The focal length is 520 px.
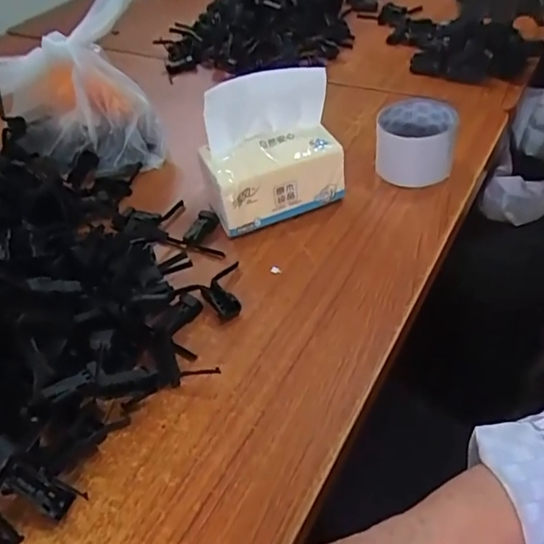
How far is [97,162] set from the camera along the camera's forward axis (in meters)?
0.641

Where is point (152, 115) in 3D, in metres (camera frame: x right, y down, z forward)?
(-0.146, -0.191, 0.636)

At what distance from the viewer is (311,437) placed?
1.248 feet

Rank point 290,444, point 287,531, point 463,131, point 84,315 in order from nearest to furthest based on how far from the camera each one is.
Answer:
point 287,531 < point 290,444 < point 84,315 < point 463,131

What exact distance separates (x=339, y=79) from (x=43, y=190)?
445mm

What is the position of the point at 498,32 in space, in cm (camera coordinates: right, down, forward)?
(31.6, -33.4, 72.4)

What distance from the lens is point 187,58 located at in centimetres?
84.8

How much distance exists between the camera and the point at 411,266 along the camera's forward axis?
0.487 metres

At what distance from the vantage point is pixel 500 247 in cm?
70.5

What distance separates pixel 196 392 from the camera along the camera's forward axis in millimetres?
417

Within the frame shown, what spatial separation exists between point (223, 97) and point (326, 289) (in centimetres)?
21.4

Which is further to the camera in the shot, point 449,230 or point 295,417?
point 449,230

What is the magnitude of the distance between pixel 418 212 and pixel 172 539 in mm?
374

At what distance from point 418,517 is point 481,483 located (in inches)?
1.70

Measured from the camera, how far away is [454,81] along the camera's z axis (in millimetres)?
713

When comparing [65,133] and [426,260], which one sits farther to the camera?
[65,133]

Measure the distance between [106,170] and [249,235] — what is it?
0.721 feet

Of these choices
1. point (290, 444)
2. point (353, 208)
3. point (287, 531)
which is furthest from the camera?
point (353, 208)

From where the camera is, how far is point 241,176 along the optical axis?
49.8 centimetres

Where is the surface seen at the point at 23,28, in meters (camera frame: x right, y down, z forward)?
(-0.500, -0.490, 1.045)

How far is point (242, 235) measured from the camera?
539 mm

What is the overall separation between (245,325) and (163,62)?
1.944ft
